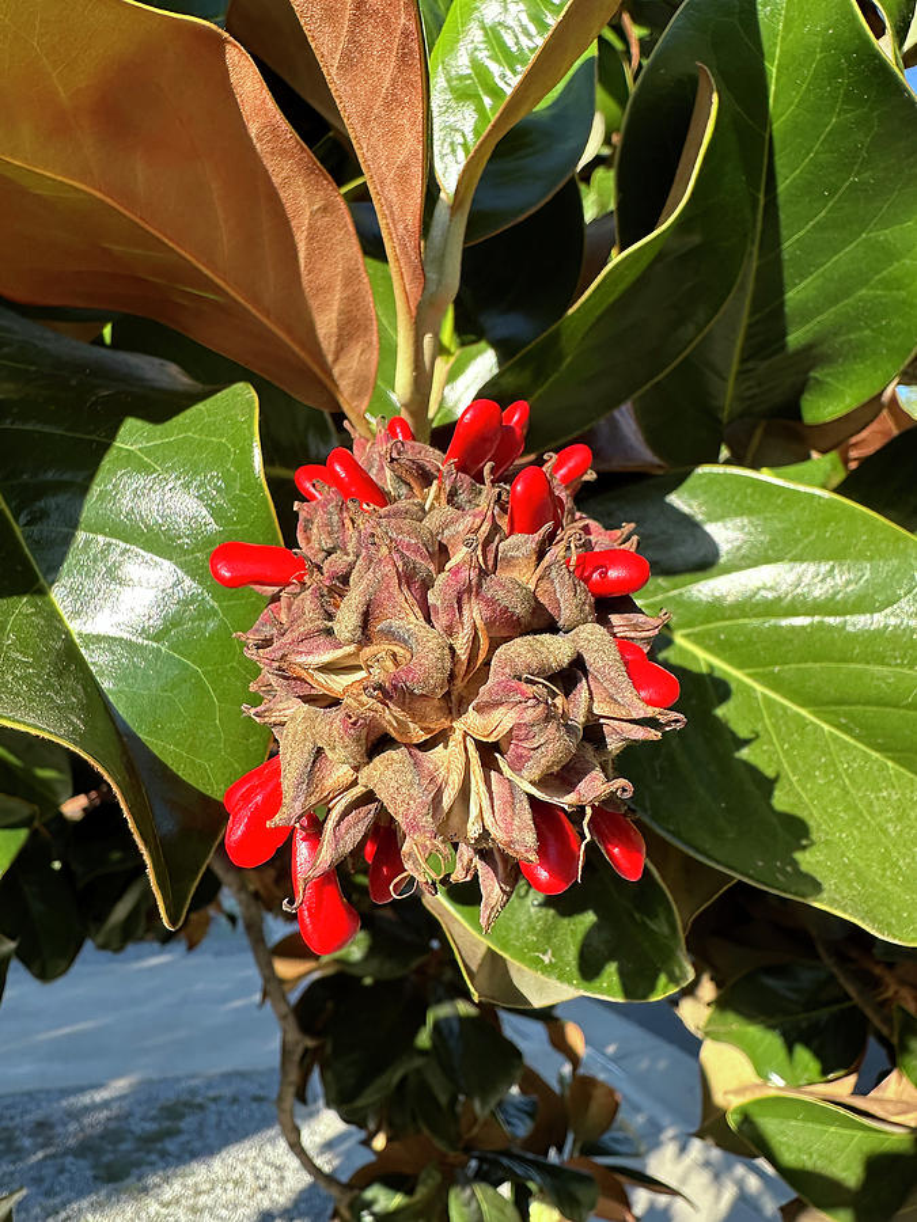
Between the glossy green leaf @ 641,289 and the red seed @ 254,816, which is further from where the shot was taken? -> The glossy green leaf.
From this vantage point, how far off is the small green leaf @ 587,934? I need it in centimetres. -> 27.7 centimetres.
Camera-to-point 875,827 range? I need it in centimetres. -> 27.2 centimetres.
